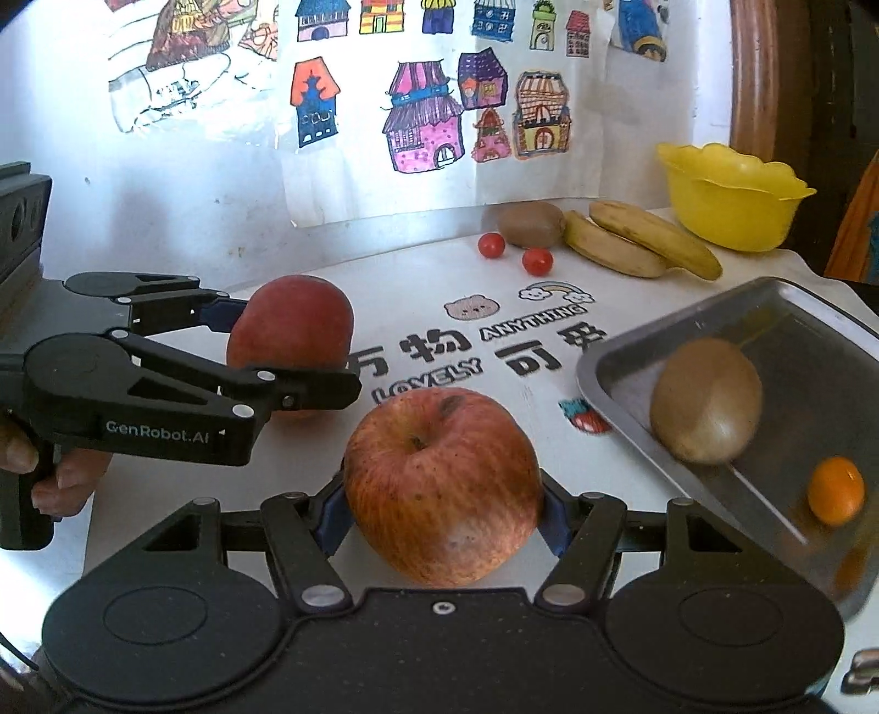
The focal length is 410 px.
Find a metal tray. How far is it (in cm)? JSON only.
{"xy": [615, 378], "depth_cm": 21.7}
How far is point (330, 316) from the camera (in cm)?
17.7
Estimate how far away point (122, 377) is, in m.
0.10
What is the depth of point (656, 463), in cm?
16.0
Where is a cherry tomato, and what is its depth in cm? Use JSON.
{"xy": [493, 244], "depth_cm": 35.7}
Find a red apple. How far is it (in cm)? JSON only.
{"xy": [444, 489], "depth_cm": 9.4}
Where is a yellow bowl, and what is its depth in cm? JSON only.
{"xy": [736, 201], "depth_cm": 32.7}
